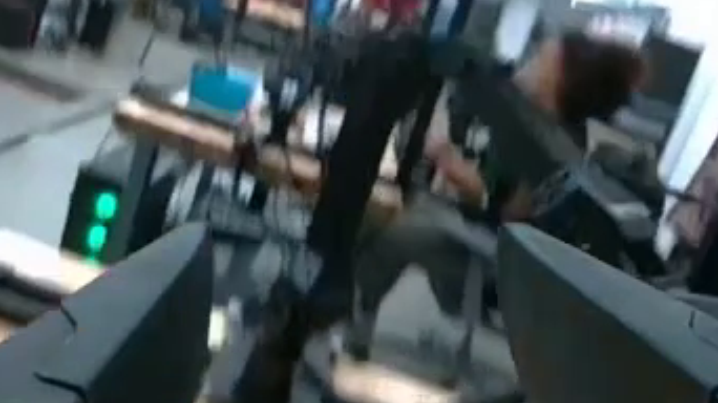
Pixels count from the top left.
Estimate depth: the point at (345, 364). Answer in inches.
~34.3 inches
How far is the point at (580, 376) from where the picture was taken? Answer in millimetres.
~85 millimetres
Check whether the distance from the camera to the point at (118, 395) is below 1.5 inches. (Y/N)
N
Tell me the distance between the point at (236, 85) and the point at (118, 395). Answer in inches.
~84.8 inches
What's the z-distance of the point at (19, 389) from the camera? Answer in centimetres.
~5.7 centimetres
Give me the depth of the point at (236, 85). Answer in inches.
~84.6 inches
